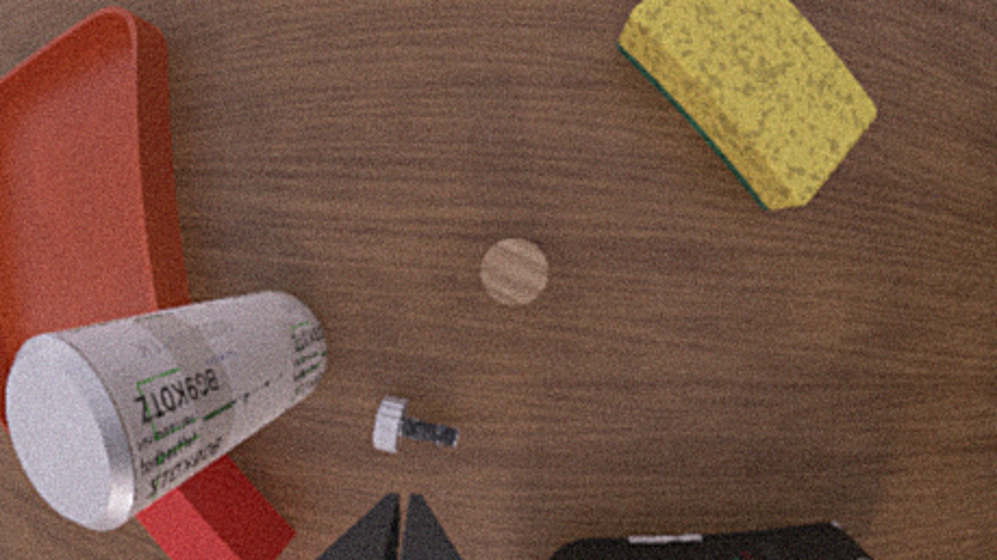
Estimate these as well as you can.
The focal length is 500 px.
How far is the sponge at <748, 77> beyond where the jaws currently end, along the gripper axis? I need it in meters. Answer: Estimated 0.050 m.
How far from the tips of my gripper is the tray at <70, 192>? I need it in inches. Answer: Roughly 10.6 in.
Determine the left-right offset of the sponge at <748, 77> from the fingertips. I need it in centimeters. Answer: That's 12.5 cm to the right.
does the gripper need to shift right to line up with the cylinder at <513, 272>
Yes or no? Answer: yes
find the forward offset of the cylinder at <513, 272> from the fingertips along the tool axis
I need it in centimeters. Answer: Around 5.6 cm to go.
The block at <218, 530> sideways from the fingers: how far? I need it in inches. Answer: Estimate: 3.7 in to the left.
